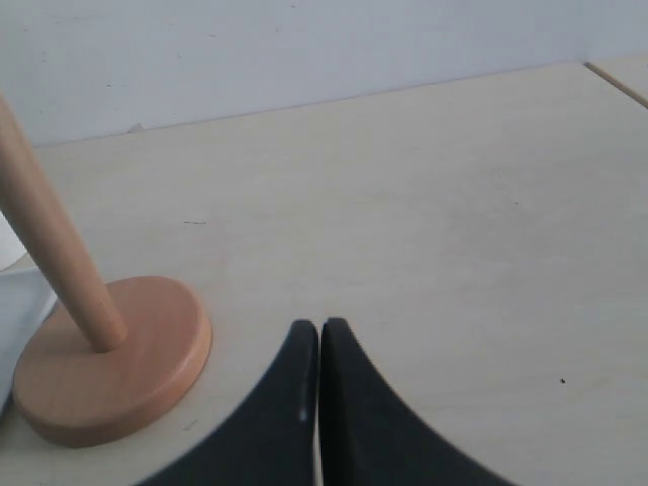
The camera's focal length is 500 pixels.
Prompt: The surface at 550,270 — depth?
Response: 0.357 metres

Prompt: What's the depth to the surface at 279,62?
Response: 0.640 metres

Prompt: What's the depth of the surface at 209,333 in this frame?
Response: 0.343 metres

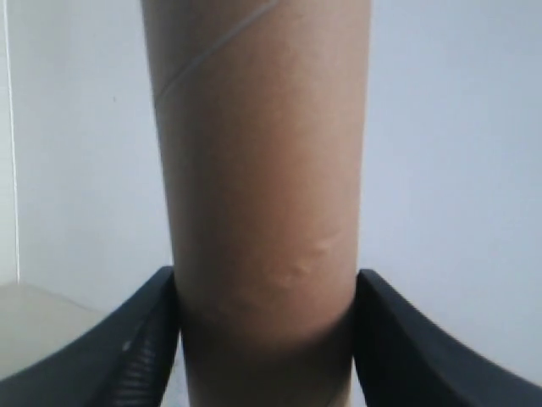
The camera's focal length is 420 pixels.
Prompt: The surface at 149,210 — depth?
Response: 0.743 metres

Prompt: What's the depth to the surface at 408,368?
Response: 0.077 metres

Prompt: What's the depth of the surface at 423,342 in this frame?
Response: 0.079 metres

